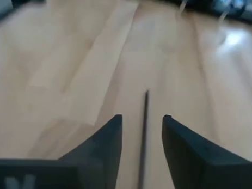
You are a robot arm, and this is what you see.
how far do the fingers have to go forward to get to the brush @ column 145, row 125
Tell me briefly.
=> The brush @ column 145, row 125 is 0.076 meters ahead.
